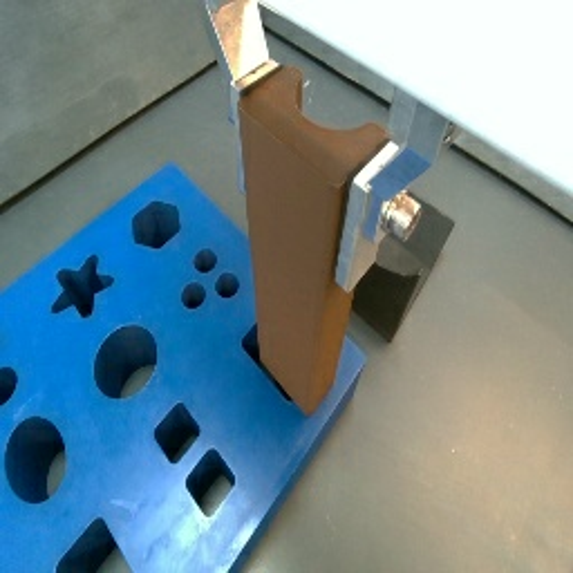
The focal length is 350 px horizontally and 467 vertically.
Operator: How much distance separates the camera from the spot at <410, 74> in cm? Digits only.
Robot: 7.2
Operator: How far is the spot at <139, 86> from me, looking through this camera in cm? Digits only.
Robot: 44.0
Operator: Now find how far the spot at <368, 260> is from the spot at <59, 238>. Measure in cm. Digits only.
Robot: 33.8
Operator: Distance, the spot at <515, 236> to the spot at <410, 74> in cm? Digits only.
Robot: 37.0
